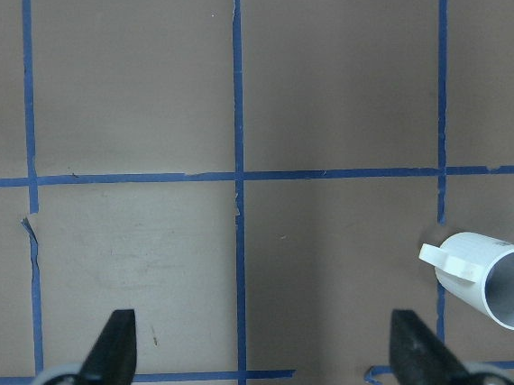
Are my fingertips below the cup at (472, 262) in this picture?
yes
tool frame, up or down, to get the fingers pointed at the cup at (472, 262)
down
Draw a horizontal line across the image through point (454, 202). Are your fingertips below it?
yes
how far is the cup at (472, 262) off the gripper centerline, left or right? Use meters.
0.233 meters to the right
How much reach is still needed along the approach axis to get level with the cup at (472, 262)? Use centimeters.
25.1 centimeters
